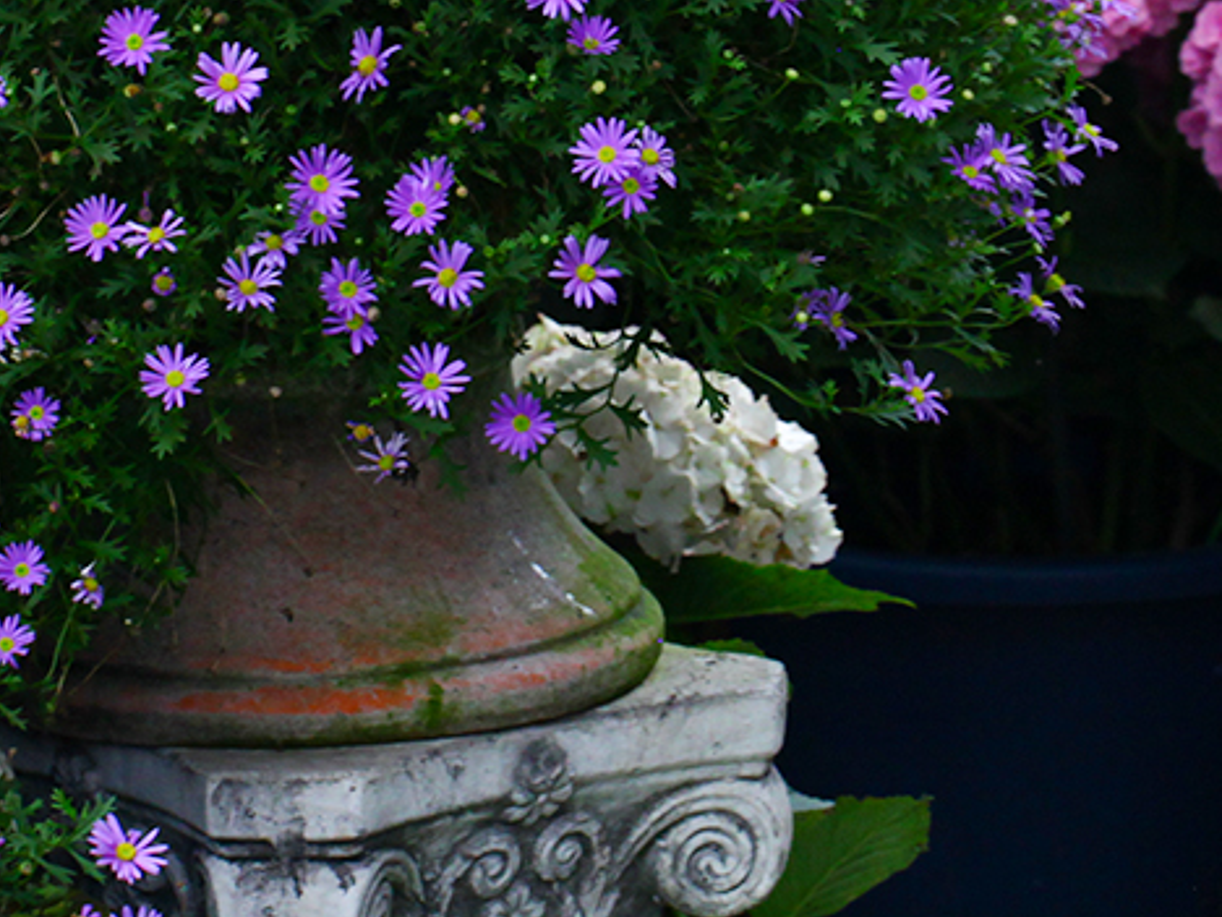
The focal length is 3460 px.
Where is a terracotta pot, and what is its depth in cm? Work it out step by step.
Pixel: (372, 604)
Edge pixels: (90, 657), (638, 578)
Span in the image = √((638 − 90)² + (657 − 578)²) = 554 px
Physical span ≈ 21.2 cm
Distance from the camera = focal length × physical span / span in the image = 3460 × 21.2 / 554 = 132.4 cm
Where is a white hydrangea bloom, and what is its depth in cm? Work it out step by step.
Pixel: (682, 458)
Edge pixels: (515, 361), (836, 547)
Span in the image = √((836 − 515)² + (547 − 361)²) = 371 px
Physical span ≈ 17.5 cm
Distance from the camera = focal length × physical span / span in the image = 3460 × 17.5 / 371 = 163.2 cm
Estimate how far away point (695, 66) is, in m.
1.27
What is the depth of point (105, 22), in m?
1.24
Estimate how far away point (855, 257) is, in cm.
129.0
